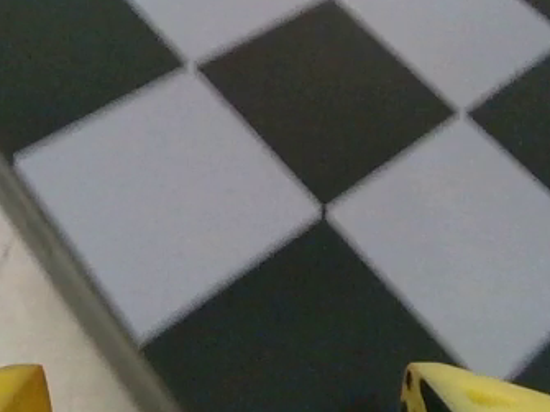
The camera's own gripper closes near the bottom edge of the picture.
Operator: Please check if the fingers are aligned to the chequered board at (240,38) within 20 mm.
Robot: no
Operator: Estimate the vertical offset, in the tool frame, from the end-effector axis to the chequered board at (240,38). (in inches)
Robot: up by 1.4
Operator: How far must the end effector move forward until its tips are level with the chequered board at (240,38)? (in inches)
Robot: 2.6
